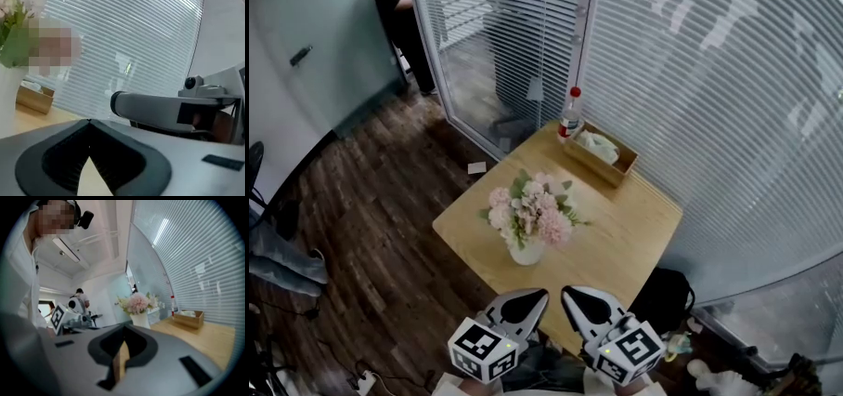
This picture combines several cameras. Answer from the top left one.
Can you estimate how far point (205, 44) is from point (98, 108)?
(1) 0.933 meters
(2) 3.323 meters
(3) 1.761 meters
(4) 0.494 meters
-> (1) 0.933 meters
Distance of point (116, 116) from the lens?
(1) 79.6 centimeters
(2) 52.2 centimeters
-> (1) 79.6 centimeters
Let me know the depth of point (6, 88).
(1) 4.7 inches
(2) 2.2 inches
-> (1) 4.7 inches
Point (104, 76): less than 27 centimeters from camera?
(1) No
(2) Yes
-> (1) No
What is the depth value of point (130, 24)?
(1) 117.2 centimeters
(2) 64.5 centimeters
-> (2) 64.5 centimeters
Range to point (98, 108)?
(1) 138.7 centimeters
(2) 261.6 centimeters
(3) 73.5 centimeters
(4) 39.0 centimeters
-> (3) 73.5 centimeters
